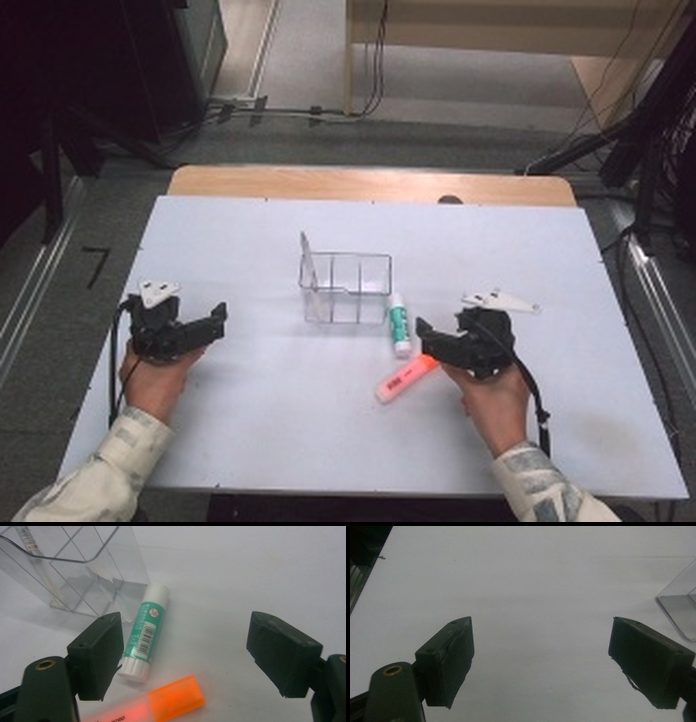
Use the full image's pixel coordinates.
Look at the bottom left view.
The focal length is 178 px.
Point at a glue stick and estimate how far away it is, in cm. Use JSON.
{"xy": [145, 633], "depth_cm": 15.6}
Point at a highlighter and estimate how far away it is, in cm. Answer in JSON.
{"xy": [163, 701], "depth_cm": 13.2}
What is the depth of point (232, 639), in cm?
16.7
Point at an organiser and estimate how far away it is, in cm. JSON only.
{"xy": [77, 571], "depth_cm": 12.8}
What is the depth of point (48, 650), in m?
0.190
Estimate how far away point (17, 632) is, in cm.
21.0
